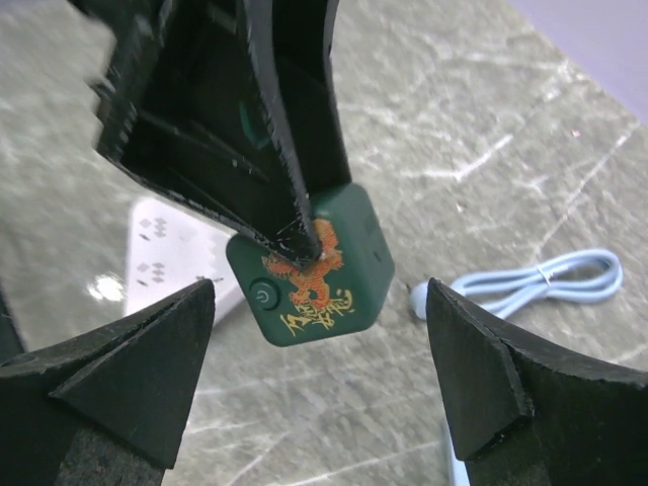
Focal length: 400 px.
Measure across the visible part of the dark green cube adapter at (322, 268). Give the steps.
Physical size: about 7.1 cm
Edges: (247, 298), (386, 244)
Size in pixels = sqrt((386 - 247)^2 + (298 - 244)^2) = 149 px
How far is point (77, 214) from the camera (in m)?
0.383
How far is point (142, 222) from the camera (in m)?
0.352
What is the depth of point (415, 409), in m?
0.342
